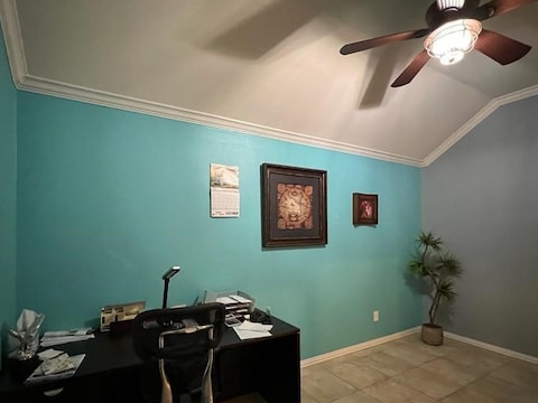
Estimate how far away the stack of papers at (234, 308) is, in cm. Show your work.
Edges: (215, 301), (253, 301)
Real size ≈ 28.8 cm
Apparent size = 253 − 215 = 38 px
Focal length ≈ 260 px
Depth = focal length × real size / apparent size = 260 × 28.8 / 38 = 197.1 cm
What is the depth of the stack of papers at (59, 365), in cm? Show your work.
Edges: (25, 380), (85, 354)
Real size ≈ 30.8 cm
Apparent size = √((85 − 25)² + (380 − 354)²) = 65 px
Depth = focal length × real size / apparent size = 260 × 30.8 / 65 = 123.2 cm
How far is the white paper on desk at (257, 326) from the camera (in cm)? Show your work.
Edges: (239, 325), (272, 328)
Real size ≈ 22.4 cm
Apparent size = √((272 − 239)² + (328 − 325)²) = 33 px
Depth = focal length × real size / apparent size = 260 × 22.4 / 33 = 176.5 cm
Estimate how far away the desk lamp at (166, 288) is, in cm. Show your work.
Edges: (177, 265), (162, 308)
Real size ≈ 27.2 cm
Apparent size = √((177 − 162)² + (308 − 265)²) = 46 px
Depth = focal length × real size / apparent size = 260 × 27.2 / 46 = 153.7 cm
